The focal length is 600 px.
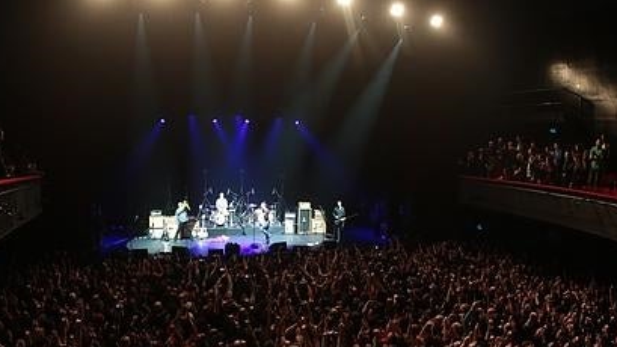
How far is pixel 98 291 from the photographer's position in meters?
9.14

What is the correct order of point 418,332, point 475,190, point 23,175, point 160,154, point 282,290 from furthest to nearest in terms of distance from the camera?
point 160,154 → point 475,190 → point 23,175 → point 282,290 → point 418,332

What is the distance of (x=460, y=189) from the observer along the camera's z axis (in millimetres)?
19243

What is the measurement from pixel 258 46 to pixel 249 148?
14.3 feet

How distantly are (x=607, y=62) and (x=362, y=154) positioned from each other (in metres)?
8.62

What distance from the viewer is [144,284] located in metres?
9.78

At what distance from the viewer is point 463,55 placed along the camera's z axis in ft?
69.2

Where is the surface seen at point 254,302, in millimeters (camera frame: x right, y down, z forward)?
(-816, 1939, 8962)

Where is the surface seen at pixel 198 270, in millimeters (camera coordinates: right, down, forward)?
(-2017, 1784, 10936)

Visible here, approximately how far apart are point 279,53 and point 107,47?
5519mm

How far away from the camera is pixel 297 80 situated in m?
21.1

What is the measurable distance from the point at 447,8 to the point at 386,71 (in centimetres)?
287

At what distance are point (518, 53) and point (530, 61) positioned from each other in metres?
0.58

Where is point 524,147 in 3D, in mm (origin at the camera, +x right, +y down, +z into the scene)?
(6361, -773, 17771)

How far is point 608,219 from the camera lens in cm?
1118

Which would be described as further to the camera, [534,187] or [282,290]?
[534,187]

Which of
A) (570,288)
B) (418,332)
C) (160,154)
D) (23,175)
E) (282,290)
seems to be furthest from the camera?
(160,154)

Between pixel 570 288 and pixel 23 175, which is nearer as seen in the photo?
pixel 570 288

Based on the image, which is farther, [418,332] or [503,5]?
[503,5]

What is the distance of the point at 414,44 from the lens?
20.6m

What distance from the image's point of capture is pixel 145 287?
31.4 ft

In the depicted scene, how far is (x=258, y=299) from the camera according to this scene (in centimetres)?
928

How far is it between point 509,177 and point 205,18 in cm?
1033
